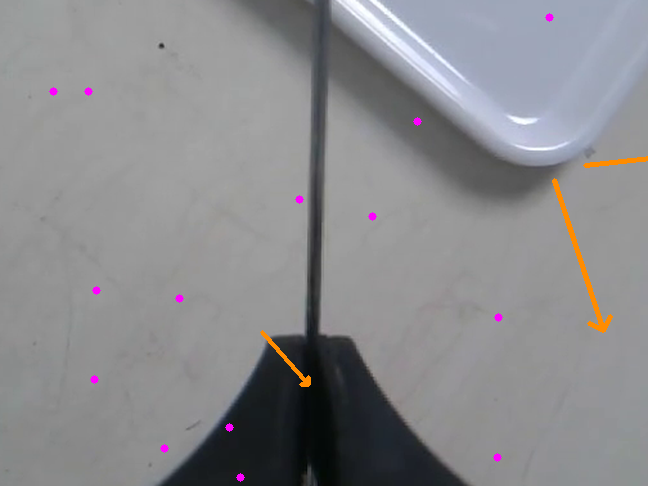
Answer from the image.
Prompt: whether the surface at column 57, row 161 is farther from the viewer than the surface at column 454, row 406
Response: No

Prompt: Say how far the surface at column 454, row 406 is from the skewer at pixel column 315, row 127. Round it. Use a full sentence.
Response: A straight line from the surface at column 454, row 406 to the skewer at pixel column 315, row 127 would be 4 inches long.

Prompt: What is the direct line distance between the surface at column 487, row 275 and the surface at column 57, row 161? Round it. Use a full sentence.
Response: The actual distance between the surface at column 487, row 275 and the surface at column 57, row 161 is close to 6 inches.

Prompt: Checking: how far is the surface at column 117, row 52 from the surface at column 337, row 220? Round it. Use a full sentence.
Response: The segment joining the surface at column 117, row 52 and the surface at column 337, row 220 has a length of 3 inches.

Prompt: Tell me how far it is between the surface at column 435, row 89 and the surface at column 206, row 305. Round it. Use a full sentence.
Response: The surface at column 435, row 89 and the surface at column 206, row 305 are 4 inches apart.

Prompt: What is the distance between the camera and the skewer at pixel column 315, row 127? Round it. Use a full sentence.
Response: From the lens, the skewer at pixel column 315, row 127 is about 8 inches away.

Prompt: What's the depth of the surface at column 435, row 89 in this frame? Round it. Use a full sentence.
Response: The surface at column 435, row 89 has a depth from the camera of 8 inches.

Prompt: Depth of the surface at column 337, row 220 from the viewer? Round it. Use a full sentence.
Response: The surface at column 337, row 220 is at a depth of 8 inches.

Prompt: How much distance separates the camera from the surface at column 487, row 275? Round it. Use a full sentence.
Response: The distance between the camera and the surface at column 487, row 275 comes out to 9 inches.

